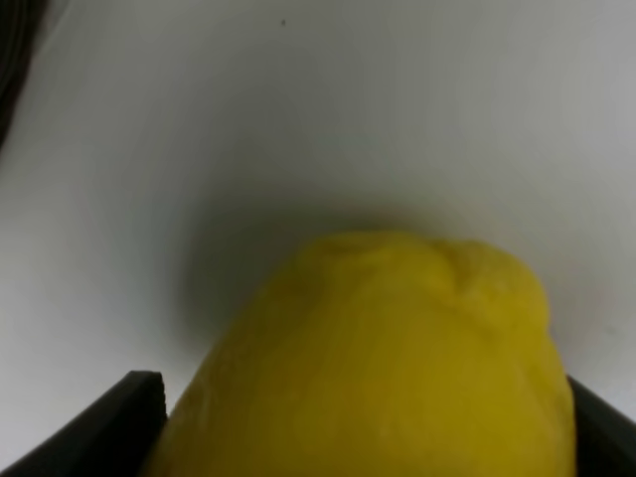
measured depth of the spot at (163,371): 15.6cm
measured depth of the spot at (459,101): 11.8cm
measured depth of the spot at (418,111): 12.0cm
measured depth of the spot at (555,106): 11.7cm
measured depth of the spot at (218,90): 12.4cm
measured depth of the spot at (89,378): 16.0cm
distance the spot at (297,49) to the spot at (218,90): 1.9cm
